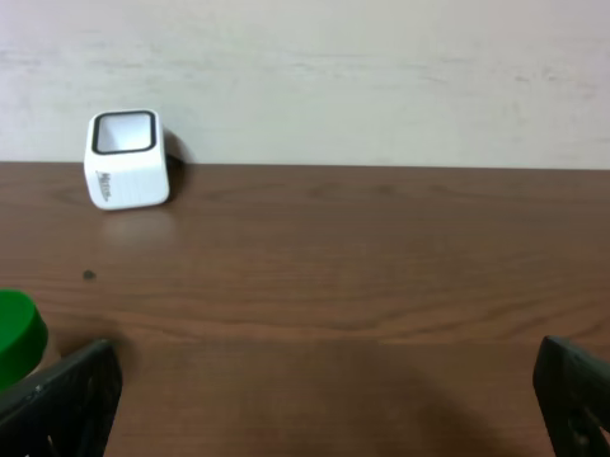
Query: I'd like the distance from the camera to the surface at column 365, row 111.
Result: From where the picture was taken, the surface at column 365, row 111 is about 571 millimeters away.
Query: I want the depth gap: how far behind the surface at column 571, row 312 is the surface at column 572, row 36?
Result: The surface at column 572, row 36 is more remote from the camera than the surface at column 571, row 312 by 170 millimeters.
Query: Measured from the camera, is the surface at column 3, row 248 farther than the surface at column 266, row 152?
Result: No
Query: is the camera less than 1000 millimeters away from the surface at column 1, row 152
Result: Yes
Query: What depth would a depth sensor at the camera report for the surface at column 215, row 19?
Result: The scene depth at the surface at column 215, row 19 is 519 millimeters.
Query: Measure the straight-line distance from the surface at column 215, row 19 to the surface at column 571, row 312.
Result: The direct distance between the surface at column 215, row 19 and the surface at column 571, row 312 works out to 509 millimeters.
